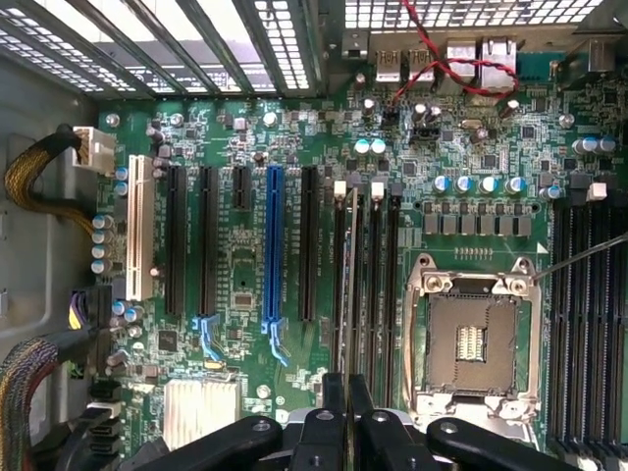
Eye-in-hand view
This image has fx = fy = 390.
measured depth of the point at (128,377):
24.2 cm
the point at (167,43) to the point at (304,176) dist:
9.5 cm
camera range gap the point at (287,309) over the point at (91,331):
4.1 cm
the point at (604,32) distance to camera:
18.8 cm
